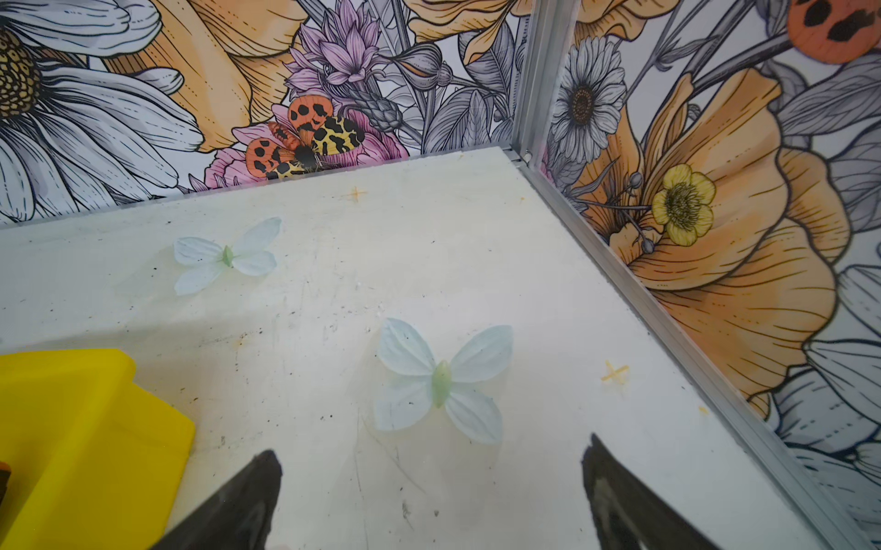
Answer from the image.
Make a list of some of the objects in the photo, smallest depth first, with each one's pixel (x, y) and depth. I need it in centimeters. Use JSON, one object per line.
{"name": "pale blue butterfly", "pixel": [422, 382], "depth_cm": 22.1}
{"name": "pale blue butterfly", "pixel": [248, 256], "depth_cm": 30.7}

